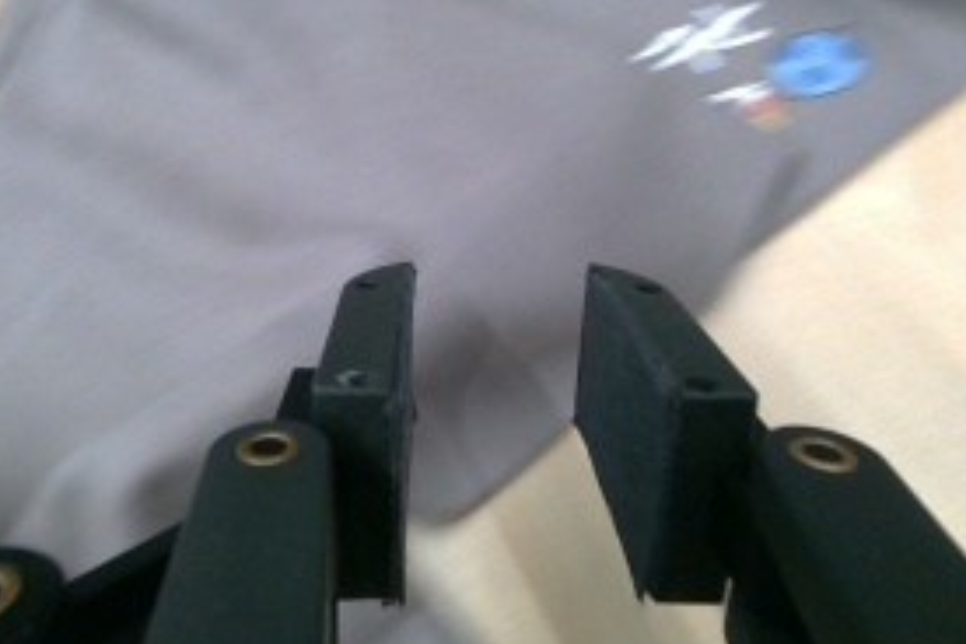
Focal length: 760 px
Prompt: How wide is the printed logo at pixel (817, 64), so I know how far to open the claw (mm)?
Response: Roughly 21 millimetres

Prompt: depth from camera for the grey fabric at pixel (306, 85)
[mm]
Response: Roughly 196 millimetres

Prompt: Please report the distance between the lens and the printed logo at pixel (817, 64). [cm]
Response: Roughly 17.5 centimetres

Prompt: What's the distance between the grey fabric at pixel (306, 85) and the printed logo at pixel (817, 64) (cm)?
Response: Roughly 12.3 centimetres

